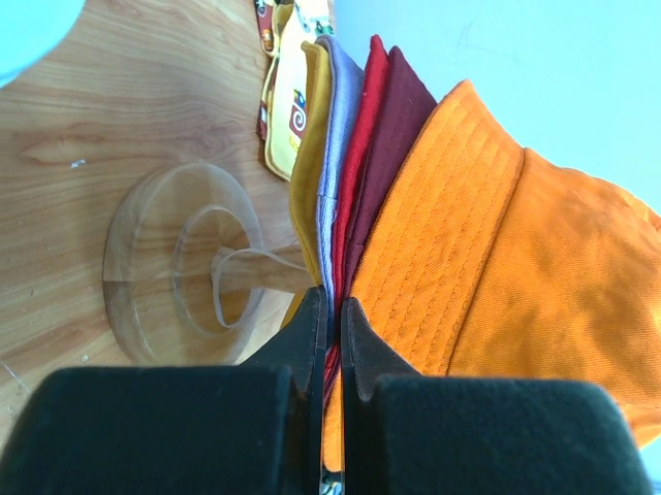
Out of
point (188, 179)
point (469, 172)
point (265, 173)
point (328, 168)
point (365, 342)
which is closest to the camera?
point (365, 342)

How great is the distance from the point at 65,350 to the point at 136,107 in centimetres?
14.8

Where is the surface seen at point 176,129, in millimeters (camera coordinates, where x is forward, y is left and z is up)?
(284, 114, 86)

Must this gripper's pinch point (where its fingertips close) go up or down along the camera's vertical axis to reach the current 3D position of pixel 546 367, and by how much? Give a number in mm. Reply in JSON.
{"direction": "down", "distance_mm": 25}

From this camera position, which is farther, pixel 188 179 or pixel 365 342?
pixel 188 179

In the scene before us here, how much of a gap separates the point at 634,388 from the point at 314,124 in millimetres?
148

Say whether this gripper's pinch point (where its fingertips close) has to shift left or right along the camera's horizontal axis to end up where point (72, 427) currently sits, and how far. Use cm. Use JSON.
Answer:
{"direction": "left", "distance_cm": 2.0}

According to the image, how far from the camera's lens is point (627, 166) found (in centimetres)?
63.2

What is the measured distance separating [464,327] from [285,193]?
335 millimetres

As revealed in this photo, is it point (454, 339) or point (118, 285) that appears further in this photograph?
point (118, 285)

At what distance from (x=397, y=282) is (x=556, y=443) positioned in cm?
11.4

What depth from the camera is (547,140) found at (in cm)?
65.7

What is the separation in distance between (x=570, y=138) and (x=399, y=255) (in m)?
0.643

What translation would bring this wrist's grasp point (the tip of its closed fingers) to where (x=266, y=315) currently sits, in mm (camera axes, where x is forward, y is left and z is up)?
(259, 70, -46)

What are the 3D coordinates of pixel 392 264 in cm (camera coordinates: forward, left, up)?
(14.3, -2.0, -0.5)

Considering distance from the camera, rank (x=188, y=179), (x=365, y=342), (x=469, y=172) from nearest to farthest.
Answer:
(x=365, y=342) < (x=469, y=172) < (x=188, y=179)

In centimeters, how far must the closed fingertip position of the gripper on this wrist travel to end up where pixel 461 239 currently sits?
5.4

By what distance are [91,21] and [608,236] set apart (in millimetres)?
276

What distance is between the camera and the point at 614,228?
15.6 centimetres

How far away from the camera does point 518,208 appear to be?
0.527 ft

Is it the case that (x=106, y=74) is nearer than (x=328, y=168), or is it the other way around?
(x=328, y=168)

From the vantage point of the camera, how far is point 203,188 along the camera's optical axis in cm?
27.8

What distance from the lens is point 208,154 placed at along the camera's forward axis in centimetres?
31.9

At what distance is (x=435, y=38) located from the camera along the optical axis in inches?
26.36

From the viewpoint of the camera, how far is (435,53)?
675mm

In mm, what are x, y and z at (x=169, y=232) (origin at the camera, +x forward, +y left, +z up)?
(243, 101, 11)

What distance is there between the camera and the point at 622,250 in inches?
6.00
